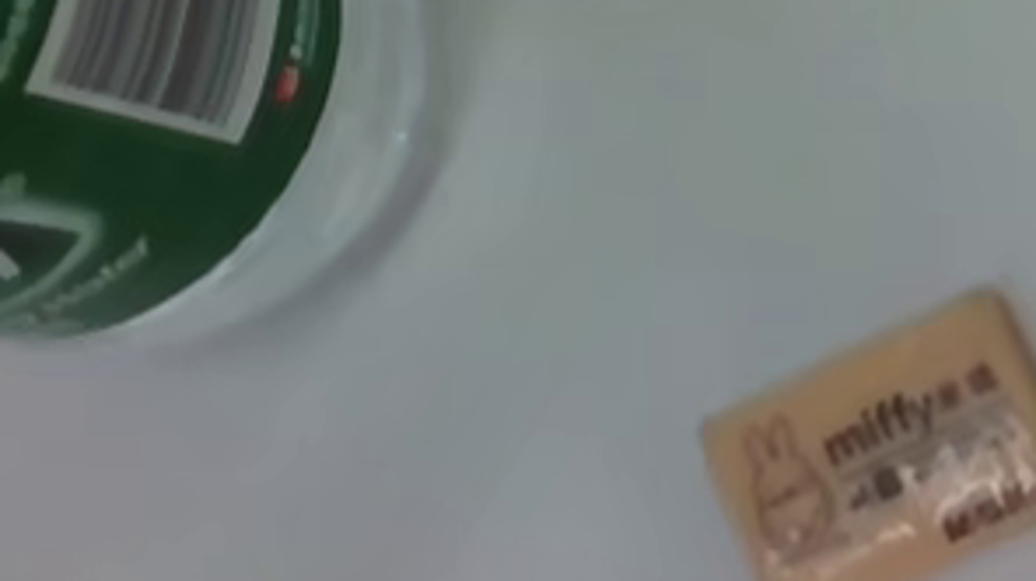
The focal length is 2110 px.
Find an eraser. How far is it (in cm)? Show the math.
Pixel: (897, 460)
Edges: (837, 353), (945, 569)
Size in pixels = sqrt((945 - 837)^2 + (569 - 353)^2) = 241 px
Real size: about 2.2 cm
Depth = focal length * real size / size in pixels = 2110 * 2.2 / 241 = 19.3 cm
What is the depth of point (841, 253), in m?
0.213
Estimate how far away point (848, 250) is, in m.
0.212
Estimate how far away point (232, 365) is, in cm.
22.5
